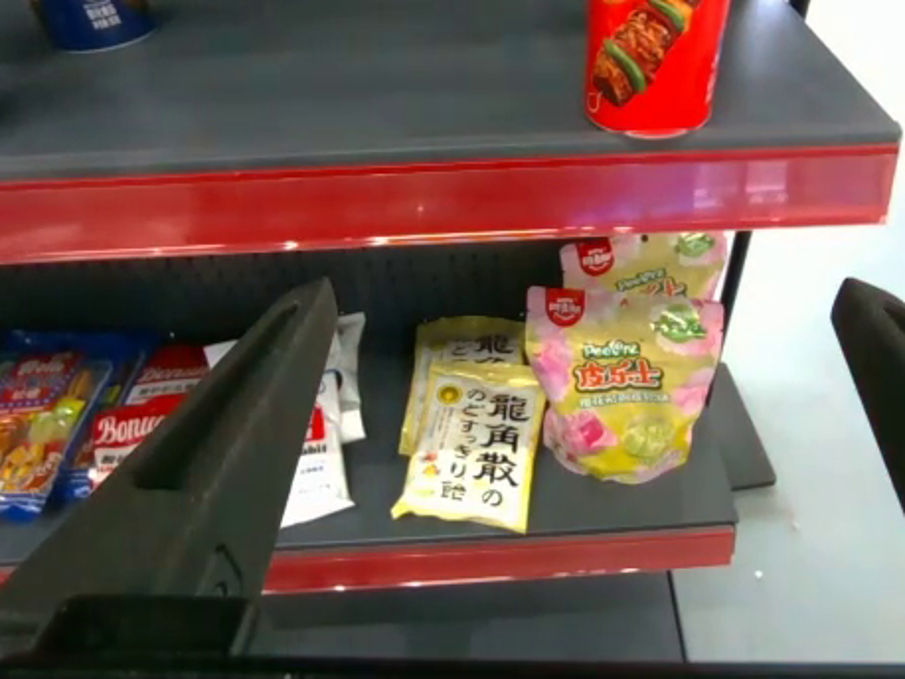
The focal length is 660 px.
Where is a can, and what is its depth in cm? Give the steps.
Pixel: (658, 8)
Edge pixels: (587, 53), (718, 53)
Apparent size = 718 - 587 = 131 px
Physical size ≈ 6.0 cm
Distance from the camera = focal length × physical size / apparent size = 660 × 6.0 / 131 = 30.2 cm
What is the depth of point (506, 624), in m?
0.981
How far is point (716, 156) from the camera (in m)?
0.322
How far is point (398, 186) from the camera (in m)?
0.314
